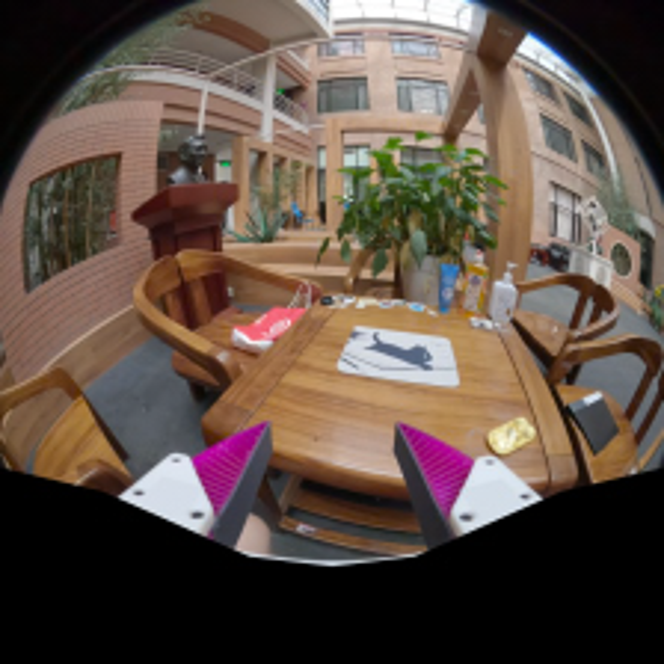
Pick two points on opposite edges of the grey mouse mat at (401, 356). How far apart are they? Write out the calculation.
Physical size ≈ 25.7 cm
Endpoints: (346, 349), (455, 363)
Apparent size = √((455 - 346)² + (363 - 349)²) = 110 px
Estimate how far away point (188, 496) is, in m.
0.07
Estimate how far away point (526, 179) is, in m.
1.18
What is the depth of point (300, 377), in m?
0.51
